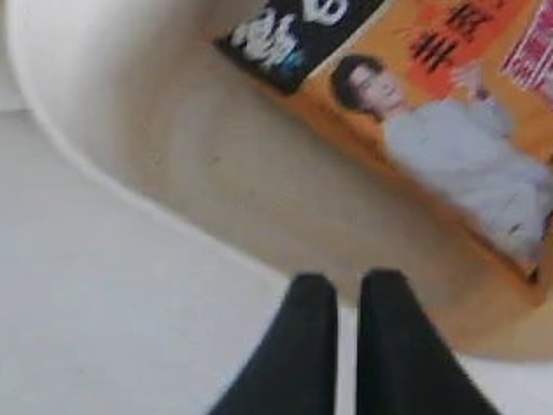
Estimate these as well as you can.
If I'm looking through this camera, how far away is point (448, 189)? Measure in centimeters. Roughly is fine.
29 cm.
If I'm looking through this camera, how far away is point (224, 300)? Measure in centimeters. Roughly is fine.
33 cm.
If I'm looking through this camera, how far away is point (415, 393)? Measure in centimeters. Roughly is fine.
9 cm.
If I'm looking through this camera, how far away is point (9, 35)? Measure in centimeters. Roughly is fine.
20 cm.
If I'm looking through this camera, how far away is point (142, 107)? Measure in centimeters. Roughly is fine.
32 cm.
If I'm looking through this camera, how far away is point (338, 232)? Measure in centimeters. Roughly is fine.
33 cm.
